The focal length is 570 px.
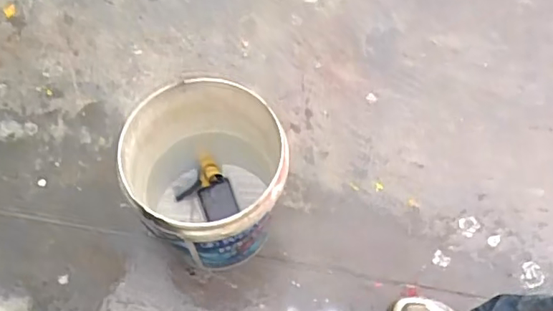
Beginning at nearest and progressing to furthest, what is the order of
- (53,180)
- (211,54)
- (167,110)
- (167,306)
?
(167,110)
(167,306)
(53,180)
(211,54)

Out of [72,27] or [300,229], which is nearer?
[300,229]

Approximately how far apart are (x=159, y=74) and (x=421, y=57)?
74.5 cm

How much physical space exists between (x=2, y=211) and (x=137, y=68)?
51.7 centimetres

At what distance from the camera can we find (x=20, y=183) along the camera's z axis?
4.620ft

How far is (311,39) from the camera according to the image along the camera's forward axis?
1.690 meters

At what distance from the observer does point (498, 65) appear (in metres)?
1.616

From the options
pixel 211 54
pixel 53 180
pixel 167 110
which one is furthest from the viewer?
pixel 211 54

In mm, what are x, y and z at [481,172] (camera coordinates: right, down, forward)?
(519, 43, 1453)

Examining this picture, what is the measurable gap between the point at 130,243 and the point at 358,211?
55.3 cm

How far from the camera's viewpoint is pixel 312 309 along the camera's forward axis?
1286mm

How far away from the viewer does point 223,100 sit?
3.794ft

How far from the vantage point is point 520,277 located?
1.339m

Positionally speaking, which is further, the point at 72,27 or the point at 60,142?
the point at 72,27

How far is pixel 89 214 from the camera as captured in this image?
1.438 meters

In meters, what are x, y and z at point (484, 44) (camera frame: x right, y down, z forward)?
(0.598, -0.318, 1.645)

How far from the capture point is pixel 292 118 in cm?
151.5

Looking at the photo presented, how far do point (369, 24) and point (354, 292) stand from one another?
821mm

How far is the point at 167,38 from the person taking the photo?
5.453ft

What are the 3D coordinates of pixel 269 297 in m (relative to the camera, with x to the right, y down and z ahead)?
(-0.015, 0.320, 1.297)

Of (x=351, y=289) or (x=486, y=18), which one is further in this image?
(x=486, y=18)

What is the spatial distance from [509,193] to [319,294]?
1.788 feet

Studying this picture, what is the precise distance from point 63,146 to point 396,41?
945 millimetres
